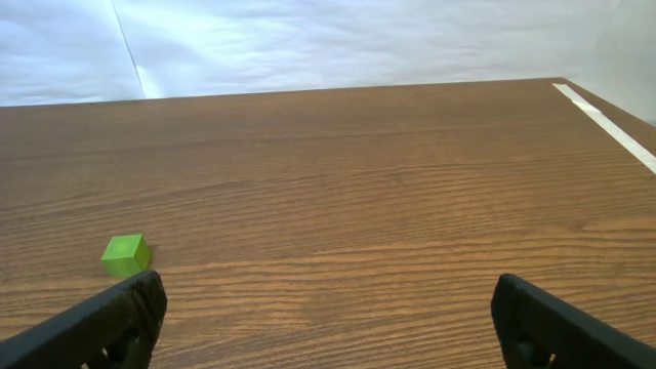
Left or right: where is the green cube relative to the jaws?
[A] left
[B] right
[A] left
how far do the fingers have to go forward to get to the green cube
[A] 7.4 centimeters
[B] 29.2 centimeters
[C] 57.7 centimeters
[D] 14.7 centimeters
[D] 14.7 centimeters
